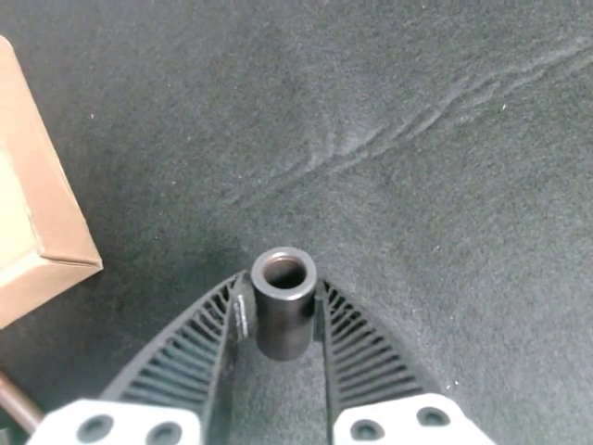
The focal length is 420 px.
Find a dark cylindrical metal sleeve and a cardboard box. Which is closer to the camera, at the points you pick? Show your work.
Dark cylindrical metal sleeve: pixel (284, 271), depth ≈ 13.3 cm
Cardboard box: pixel (48, 250), depth ≈ 17.0 cm
Compare the depths: 13.3 < 17.0
Closer: dark cylindrical metal sleeve
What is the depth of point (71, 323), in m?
0.20
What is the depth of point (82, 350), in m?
0.20
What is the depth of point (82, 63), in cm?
23.2
